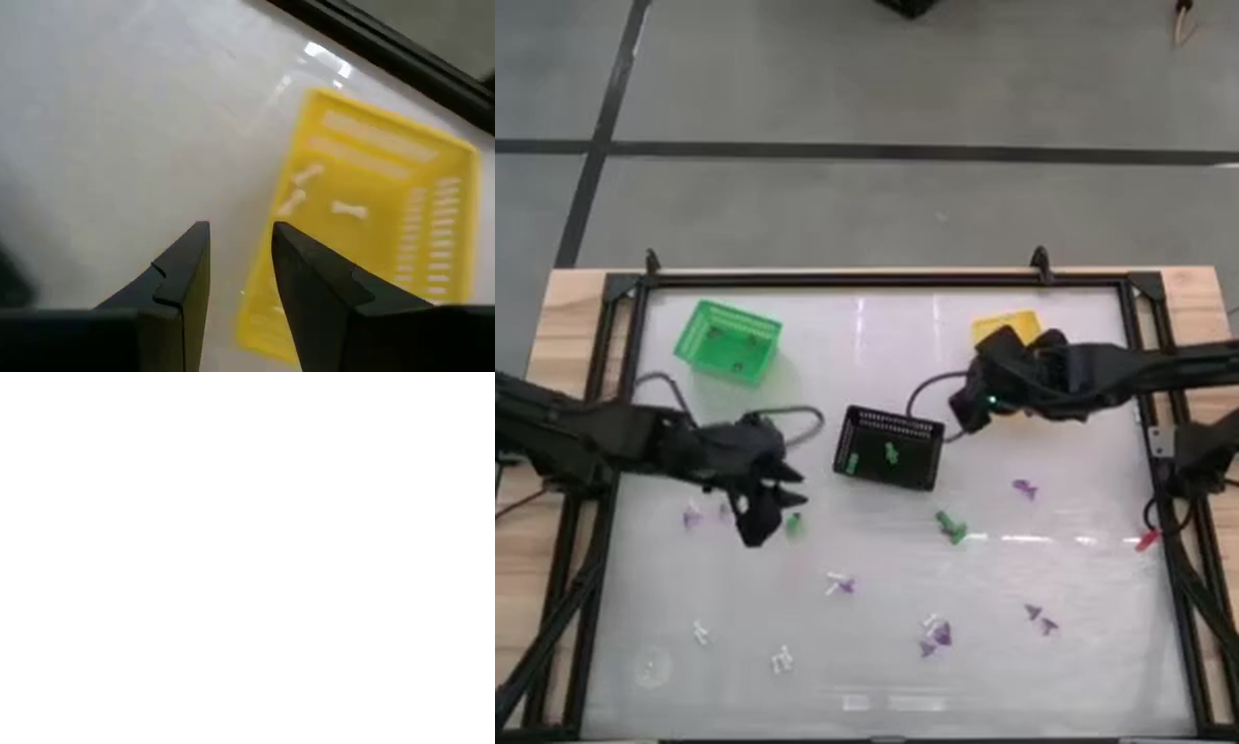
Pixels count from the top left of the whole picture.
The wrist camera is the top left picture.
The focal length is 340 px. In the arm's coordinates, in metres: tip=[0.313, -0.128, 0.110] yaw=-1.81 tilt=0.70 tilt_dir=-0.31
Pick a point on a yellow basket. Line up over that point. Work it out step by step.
Yellow basket: at (384, 207)
Going straight down, the gripper lands at: (223, 271)
Error right in the picture ≈ 0.116 m
Error up in the picture ≈ 0.046 m
Picture right, in the arm's axes = (cos(yaw), sin(yaw)) = (cos(-1.81), sin(-1.81)) = (-0.237, -0.972)
Picture up, in the arm's axes = (-sin(yaw), cos(yaw)) = (0.972, -0.237)
Move = error right · picture right + error up · picture up = 0.116 · (-0.237, -0.972) + 0.046 · (0.972, -0.237) = (0.017, -0.124) m
New position = tip + move = (0.313, -0.128) + (0.017, -0.124) = (0.330, -0.252) m
Distance to move = √(0.017² + (-0.124)²) = 0.125 m
Lined up before the move (within 0.02 m)? 0.125 ≥ 0.02, so no
